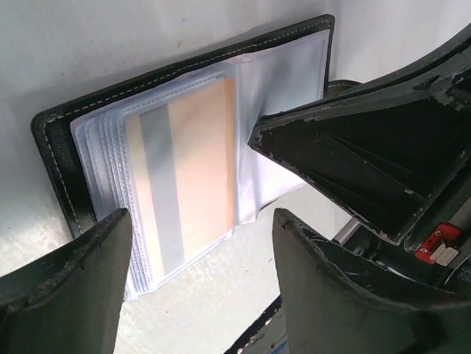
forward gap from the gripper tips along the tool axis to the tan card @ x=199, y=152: 0.035m
